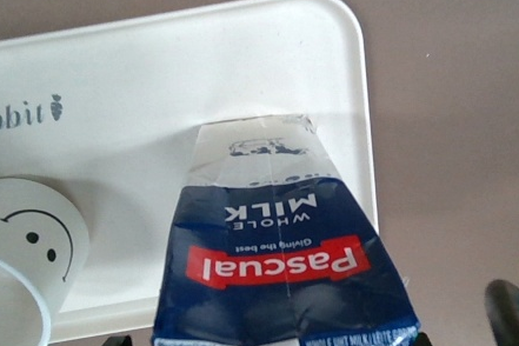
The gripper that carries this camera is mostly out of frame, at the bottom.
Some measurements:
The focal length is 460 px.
shift to point the gripper at the milk @ [284, 279] (centimeters): right by 0.6, up by 3.1
